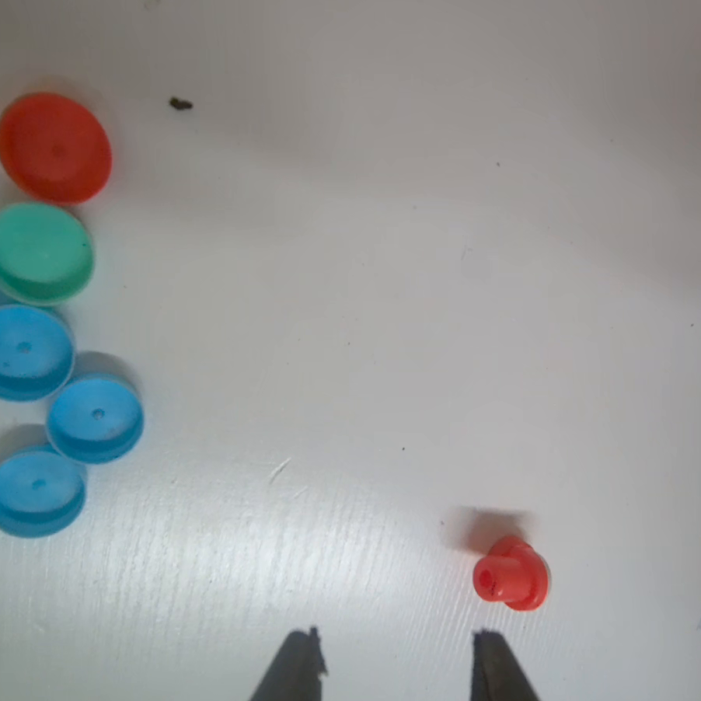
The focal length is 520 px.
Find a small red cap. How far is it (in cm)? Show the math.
Pixel: (54, 150)
Endpoints: (17, 185), (90, 112)
Apparent size = √((90 − 17)² + (185 − 112)²) = 103 px
Real size ≈ 2.7 cm
Distance = focal length × real size / apparent size = 520 × 2.7 / 103 = 13.6 cm
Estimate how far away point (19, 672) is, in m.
0.17
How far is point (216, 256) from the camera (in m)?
0.17
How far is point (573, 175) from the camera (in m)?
0.22
